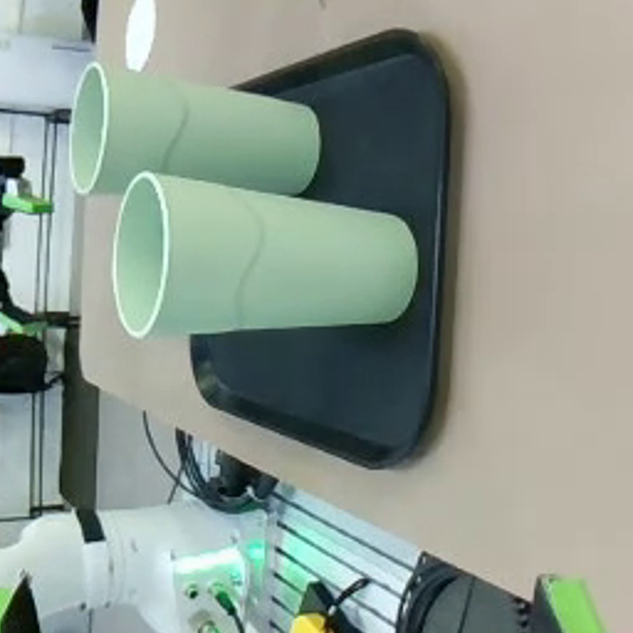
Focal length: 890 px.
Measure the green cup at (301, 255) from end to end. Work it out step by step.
True size: about 17.2 cm
Edges: (114, 255), (416, 255)
Size in pixels = 416 - 114 = 302 px
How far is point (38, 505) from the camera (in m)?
4.412
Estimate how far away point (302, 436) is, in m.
0.609
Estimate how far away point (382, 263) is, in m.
0.496
